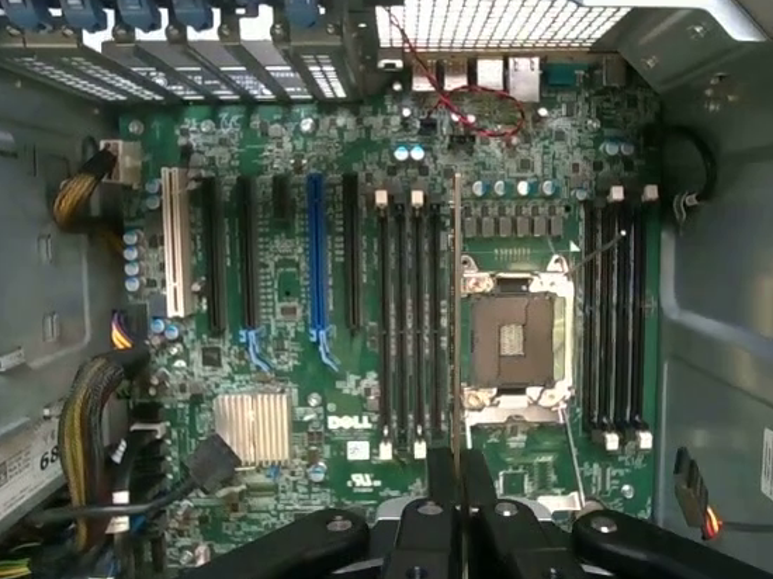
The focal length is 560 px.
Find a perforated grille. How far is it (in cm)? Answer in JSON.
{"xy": [508, 16], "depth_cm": 24.5}
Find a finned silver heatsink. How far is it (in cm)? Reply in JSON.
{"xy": [252, 423], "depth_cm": 33.4}
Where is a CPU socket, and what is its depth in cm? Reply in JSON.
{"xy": [513, 340], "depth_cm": 33.9}
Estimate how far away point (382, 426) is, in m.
0.34
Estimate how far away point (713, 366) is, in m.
0.29
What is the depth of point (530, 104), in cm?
33.1
